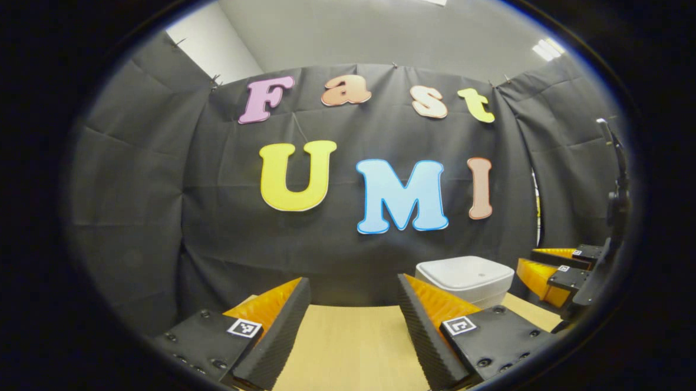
- distance from camera to the surface at (391, 205)?
- 74.6 centimeters
- How far off is the surface at (383, 77) from whoever took this picture?
- 80.9 centimeters
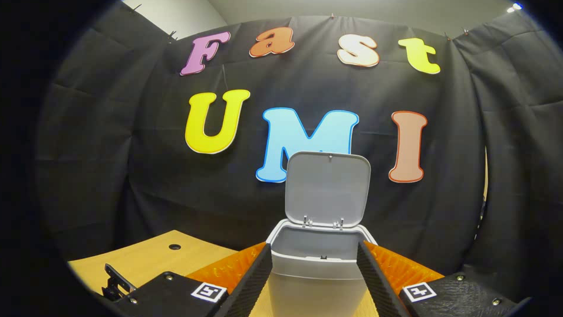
- distance from camera to the bin located at (313, 292)?
- 22.7 centimeters
- How far off is the surface at (368, 143) from whoever took this picture?
- 59.8 centimeters
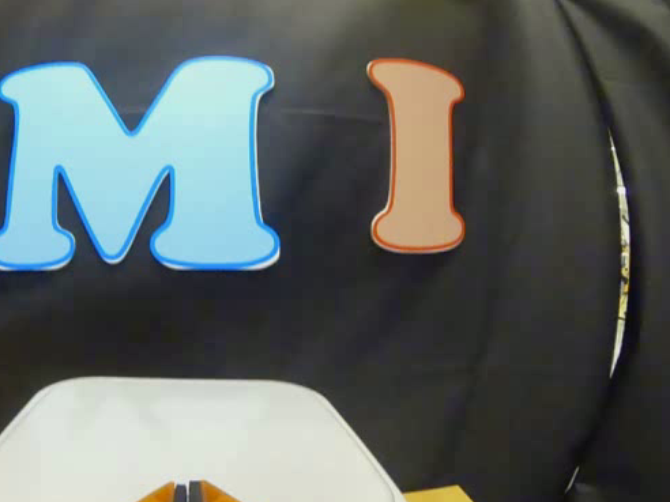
- distance from camera to the surface at (346, 112)?
- 53.4 centimeters
- How far off is the garbage bin located at (183, 452) from whoever took this picture?
- 16.9 centimeters
